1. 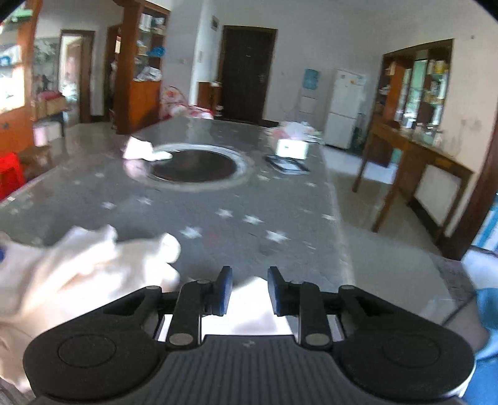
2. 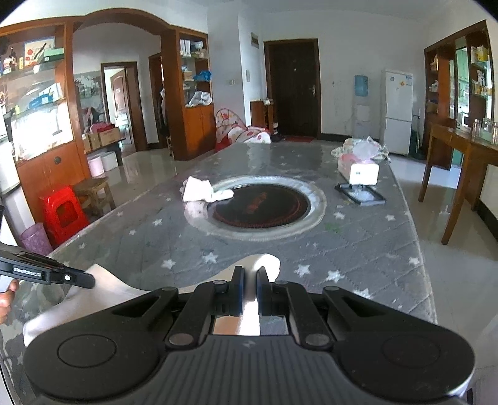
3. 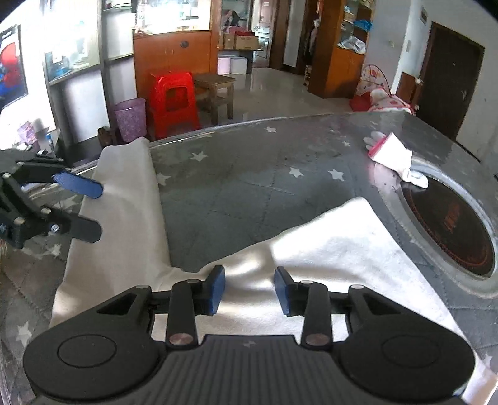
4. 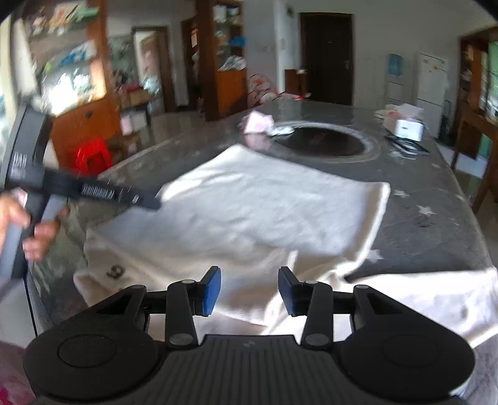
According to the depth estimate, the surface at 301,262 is 0.204 m from the camera.
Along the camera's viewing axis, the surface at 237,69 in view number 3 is 3.307 m out.
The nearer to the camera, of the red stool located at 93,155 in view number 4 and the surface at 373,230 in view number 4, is the surface at 373,230 in view number 4.
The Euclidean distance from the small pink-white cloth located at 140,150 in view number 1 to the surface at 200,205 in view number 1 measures 0.281 m.
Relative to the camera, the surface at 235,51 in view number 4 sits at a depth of 3.206 m.
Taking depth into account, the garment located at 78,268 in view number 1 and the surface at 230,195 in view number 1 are 0.295 m apart.
